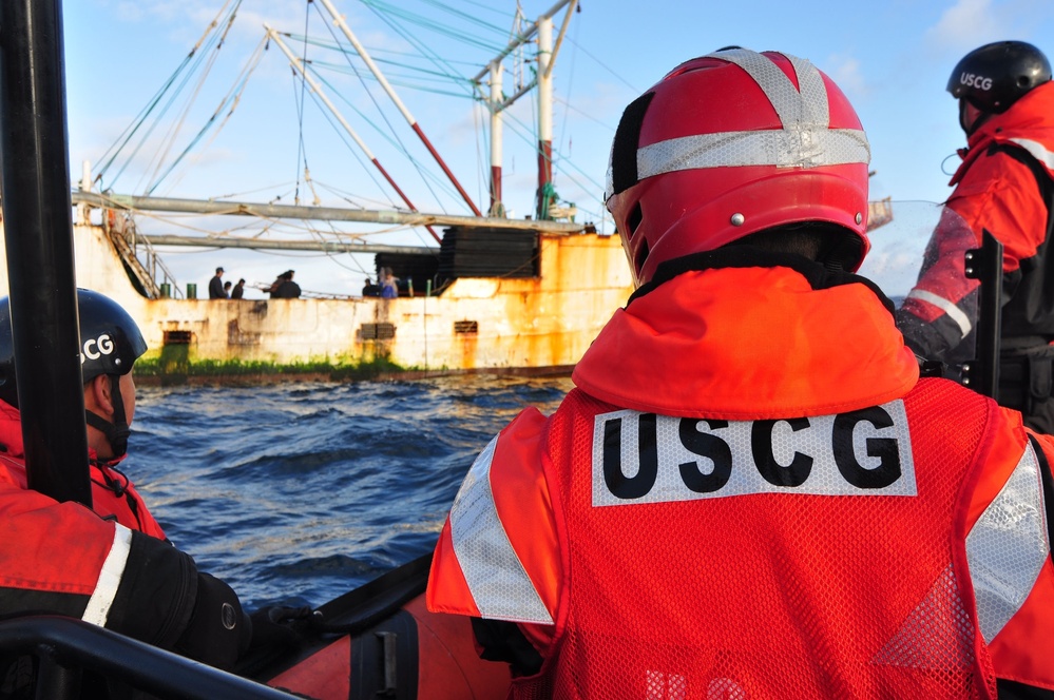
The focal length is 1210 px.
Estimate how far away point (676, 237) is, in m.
1.12
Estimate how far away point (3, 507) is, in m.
1.07
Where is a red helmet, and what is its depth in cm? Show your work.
Position in the image: (735, 158)
Endpoints: (607, 190), (860, 127)
Size in pixels = √((860 − 607)² + (190 − 127)²) = 261 px
True size ≈ 24.0 cm
Distance from the camera = focal length × true size / size in pixels = 1210 × 24.0 / 261 = 111.3 cm
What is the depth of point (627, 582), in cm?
95.0
